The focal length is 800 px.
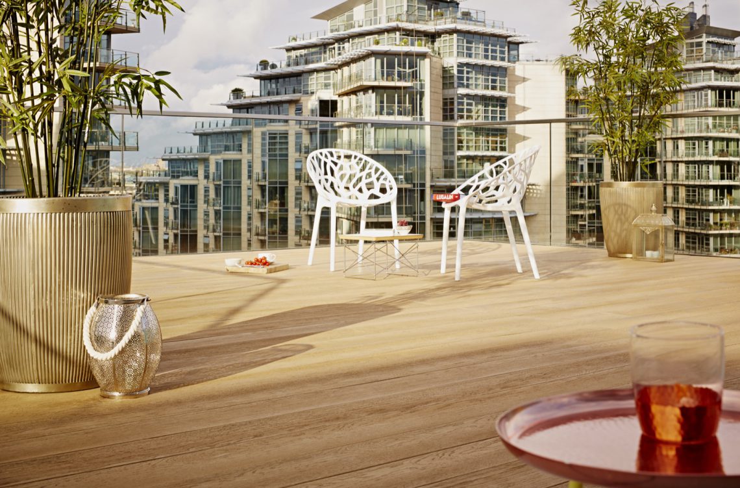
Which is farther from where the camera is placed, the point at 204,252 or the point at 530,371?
the point at 204,252

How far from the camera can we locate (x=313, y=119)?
20.5 feet

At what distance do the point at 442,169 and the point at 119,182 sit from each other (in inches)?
114

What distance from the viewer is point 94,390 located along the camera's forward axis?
2.07m

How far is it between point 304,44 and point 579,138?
58.8 metres

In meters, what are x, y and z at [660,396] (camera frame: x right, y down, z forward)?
(0.28, 0.15, 0.78)

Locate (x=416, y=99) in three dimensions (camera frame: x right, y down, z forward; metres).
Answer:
(3.25, -10.11, 56.06)

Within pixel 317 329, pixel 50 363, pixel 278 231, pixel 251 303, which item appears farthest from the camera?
pixel 278 231

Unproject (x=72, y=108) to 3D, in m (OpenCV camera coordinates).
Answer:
(-0.77, -0.35, 2.07)

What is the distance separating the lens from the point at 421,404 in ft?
6.24

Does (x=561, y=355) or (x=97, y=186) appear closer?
(x=561, y=355)

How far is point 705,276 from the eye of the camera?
4.61 m

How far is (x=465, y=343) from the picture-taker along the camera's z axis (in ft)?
8.61

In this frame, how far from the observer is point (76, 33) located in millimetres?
2180

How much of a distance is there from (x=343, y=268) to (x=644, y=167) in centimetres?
245

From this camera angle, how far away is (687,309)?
3377 mm

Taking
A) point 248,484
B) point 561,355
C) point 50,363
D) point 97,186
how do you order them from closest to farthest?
point 248,484
point 50,363
point 561,355
point 97,186

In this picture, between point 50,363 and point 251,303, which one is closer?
point 50,363

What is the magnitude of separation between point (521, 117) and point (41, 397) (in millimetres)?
63948

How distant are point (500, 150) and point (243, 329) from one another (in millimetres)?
4640

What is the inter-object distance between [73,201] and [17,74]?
362 mm

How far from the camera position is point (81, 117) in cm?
212

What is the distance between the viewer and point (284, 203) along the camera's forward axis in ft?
20.8
